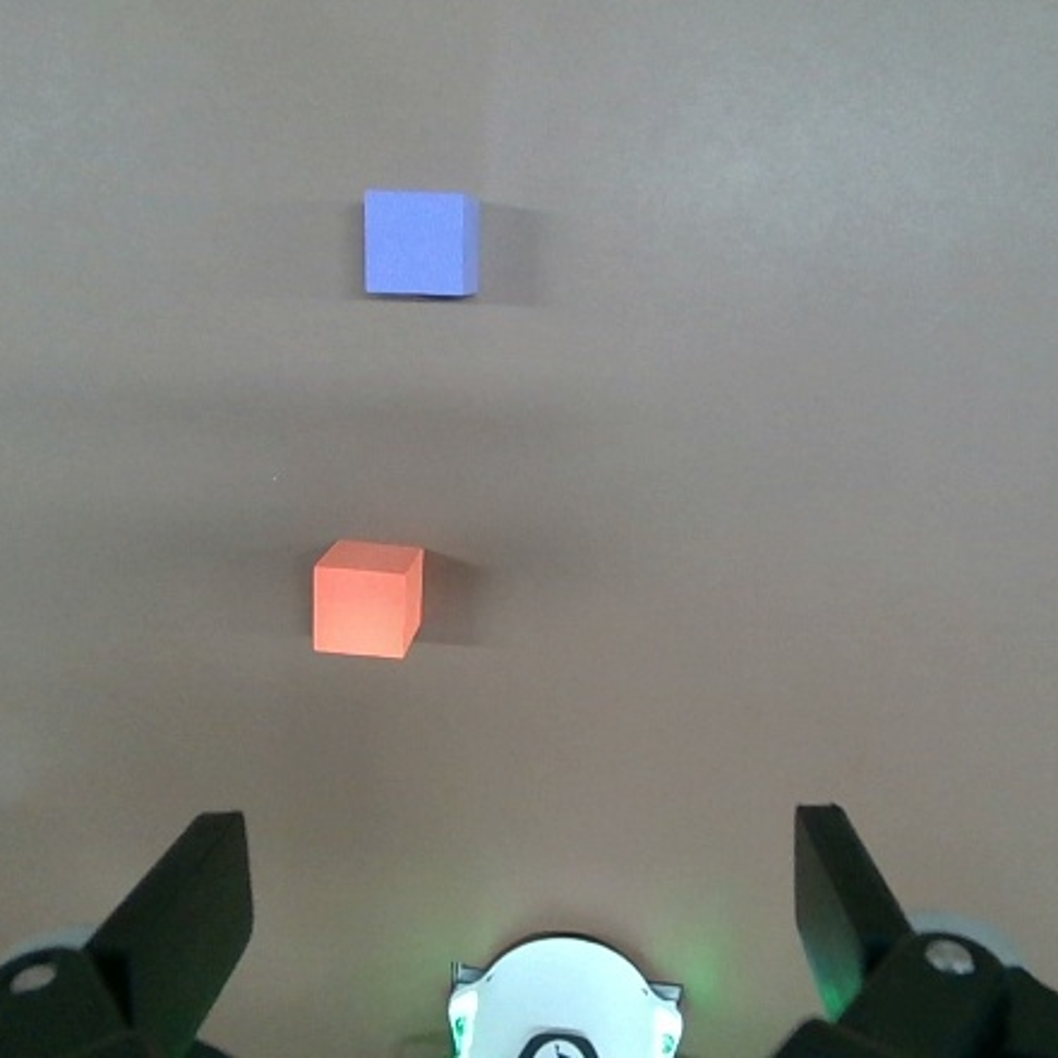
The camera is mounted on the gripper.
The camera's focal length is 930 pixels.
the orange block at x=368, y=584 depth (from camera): 24.3 inches
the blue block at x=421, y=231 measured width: 2.6 inches
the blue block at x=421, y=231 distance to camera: 21.9 inches
